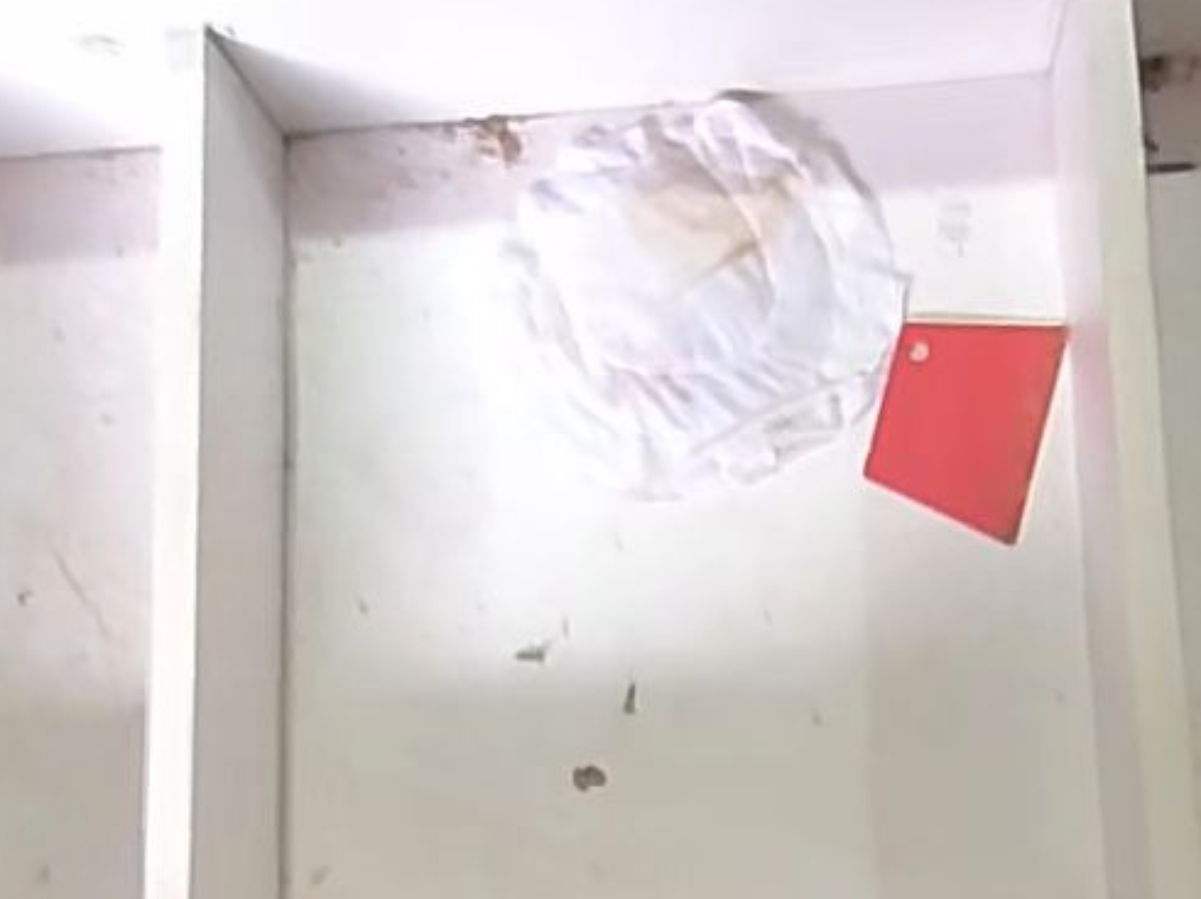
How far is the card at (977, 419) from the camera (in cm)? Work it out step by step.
Endpoints: (1051, 324), (997, 543)
Actual span ≈ 11.4 cm
Apparent span = sqrt((1051 - 997)^2 + (543 - 324)^2) = 226 px
Focal length ≈ 1400 px
Distance = focal length * actual span / apparent span = 1400 * 11.4 / 226 = 70.6 cm
